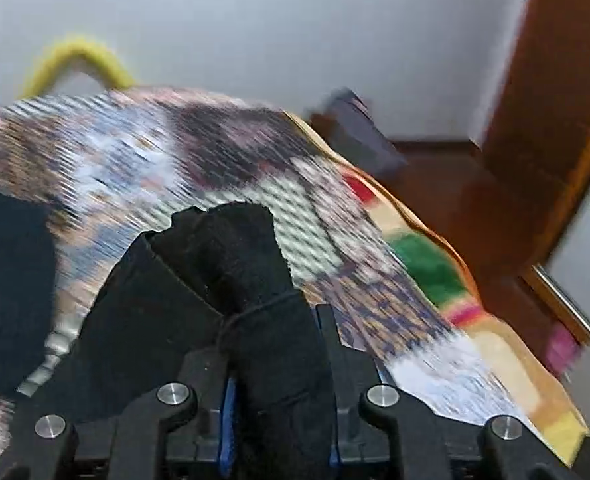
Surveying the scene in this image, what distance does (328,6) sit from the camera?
1.457 metres

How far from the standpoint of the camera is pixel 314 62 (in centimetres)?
160.6

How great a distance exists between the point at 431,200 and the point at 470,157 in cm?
71.8

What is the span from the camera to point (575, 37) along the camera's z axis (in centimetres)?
145.8

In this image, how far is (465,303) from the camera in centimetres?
49.3

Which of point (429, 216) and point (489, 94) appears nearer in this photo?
point (429, 216)

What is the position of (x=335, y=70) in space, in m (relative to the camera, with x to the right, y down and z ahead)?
(0.182, -0.737, 1.674)

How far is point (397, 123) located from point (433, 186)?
396 millimetres

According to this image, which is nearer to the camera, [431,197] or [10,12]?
[10,12]

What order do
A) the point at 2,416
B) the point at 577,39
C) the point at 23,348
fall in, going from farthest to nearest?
the point at 577,39 > the point at 23,348 > the point at 2,416

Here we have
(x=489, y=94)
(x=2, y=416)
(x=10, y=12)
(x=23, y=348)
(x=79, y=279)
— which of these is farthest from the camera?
(x=489, y=94)

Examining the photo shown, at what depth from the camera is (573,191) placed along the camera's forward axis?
112.8cm

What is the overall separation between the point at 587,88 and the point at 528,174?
588 millimetres

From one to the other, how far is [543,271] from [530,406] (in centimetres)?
122.3

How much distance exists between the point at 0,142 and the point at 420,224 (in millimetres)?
704

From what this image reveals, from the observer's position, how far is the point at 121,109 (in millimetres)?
698

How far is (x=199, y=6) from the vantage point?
1.265 metres

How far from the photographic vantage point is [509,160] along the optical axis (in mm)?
2038

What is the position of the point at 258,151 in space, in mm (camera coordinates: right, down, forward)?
(-61, -148, 675)

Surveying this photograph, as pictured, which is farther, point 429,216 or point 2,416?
point 429,216

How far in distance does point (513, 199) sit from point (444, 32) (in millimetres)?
949

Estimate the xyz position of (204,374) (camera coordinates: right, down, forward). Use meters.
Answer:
(-0.020, 0.031, 0.089)

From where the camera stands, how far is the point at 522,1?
5.599 ft
